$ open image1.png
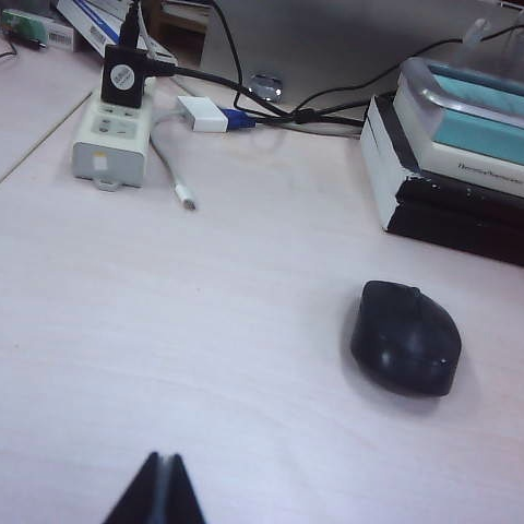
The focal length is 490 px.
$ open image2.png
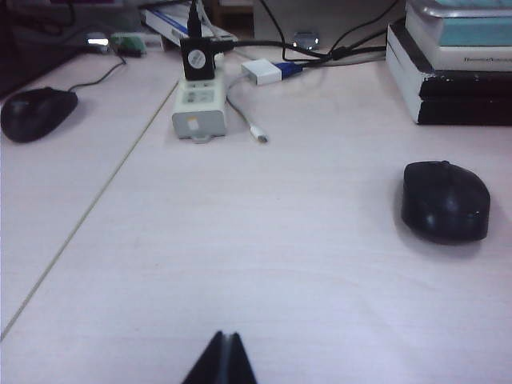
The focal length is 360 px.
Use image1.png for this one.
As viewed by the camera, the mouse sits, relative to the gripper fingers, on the right.
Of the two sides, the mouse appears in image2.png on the right.
